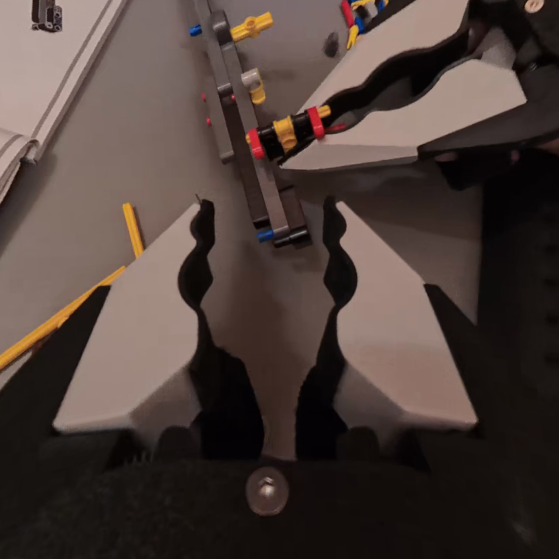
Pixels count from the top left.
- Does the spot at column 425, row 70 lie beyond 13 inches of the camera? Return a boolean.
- False
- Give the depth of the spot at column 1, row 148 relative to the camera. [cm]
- 15.1 centimetres.
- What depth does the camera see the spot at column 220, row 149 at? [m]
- 0.169 metres.
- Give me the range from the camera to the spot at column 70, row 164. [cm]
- 17.2 centimetres.
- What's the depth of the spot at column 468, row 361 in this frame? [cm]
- 7.6 centimetres.
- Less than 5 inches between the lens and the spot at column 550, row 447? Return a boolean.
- True
